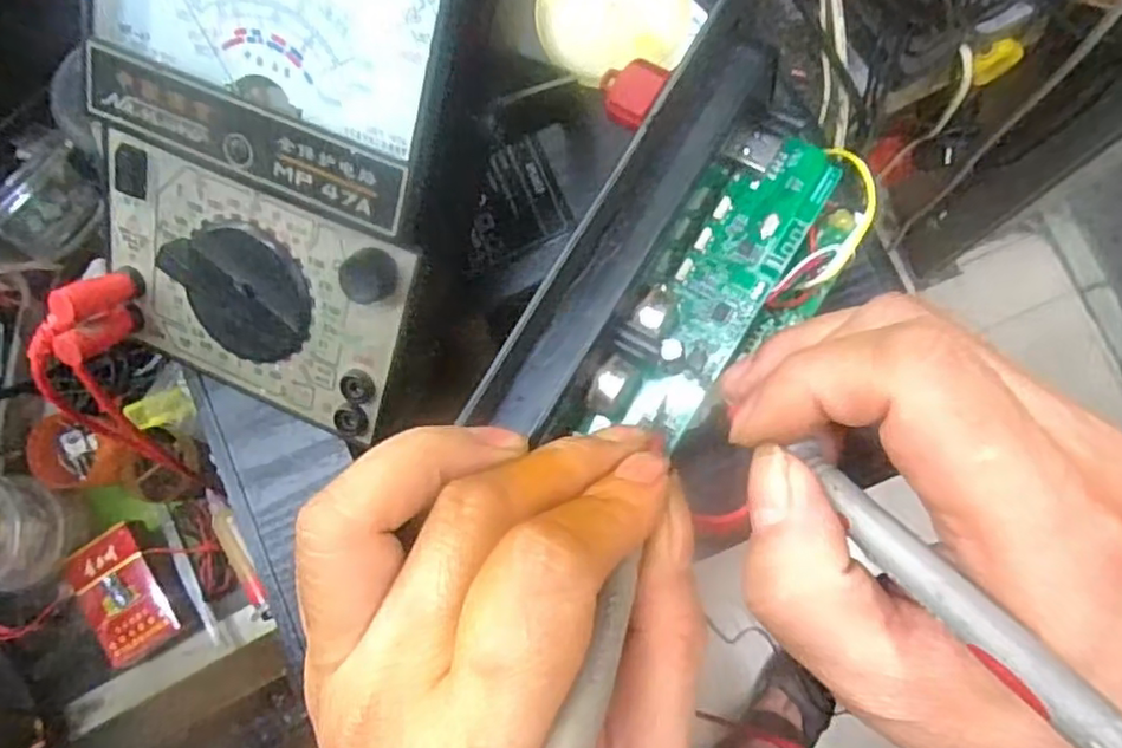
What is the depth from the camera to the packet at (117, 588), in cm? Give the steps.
Edge pixels: (89, 542), (150, 655)
Physical size across the line of sight ≈ 8.8 cm
Apparent size = sqrt((150 - 89)^2 + (655 - 542)^2) = 128 px
Focal length ≈ 780 px
Depth = focal length * physical size / apparent size = 780 * 8.8 / 128 = 53.6 cm
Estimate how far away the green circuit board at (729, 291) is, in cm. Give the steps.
Edge pixels: (798, 136), (629, 425)
Physical size across the line of sight ≈ 9.4 cm
Apparent size = sqrt((798 - 629)^2 + (425 - 136)^2) = 335 px
Depth = focal length * physical size / apparent size = 780 * 9.4 / 335 = 21.9 cm
